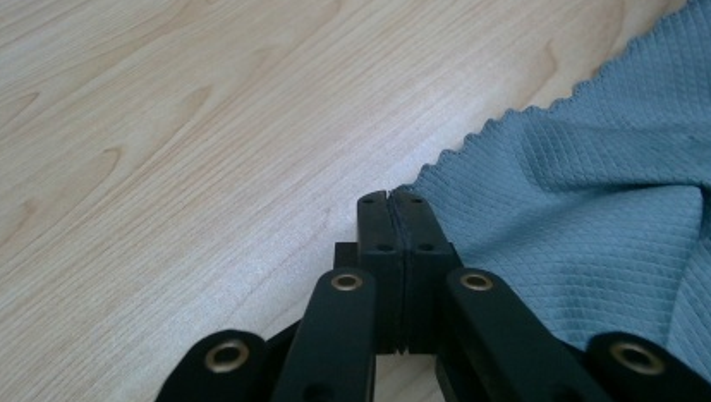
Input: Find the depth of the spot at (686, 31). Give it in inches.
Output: Looks like 5.8 inches.
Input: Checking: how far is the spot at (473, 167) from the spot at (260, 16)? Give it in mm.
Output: Around 142 millimetres, point to point.
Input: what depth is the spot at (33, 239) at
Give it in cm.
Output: It's roughly 15.4 centimetres from the lens.
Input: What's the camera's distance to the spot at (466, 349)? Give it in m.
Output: 0.063 metres.
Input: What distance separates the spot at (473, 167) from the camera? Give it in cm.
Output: About 13.9 centimetres.
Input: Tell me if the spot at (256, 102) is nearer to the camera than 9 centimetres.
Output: no
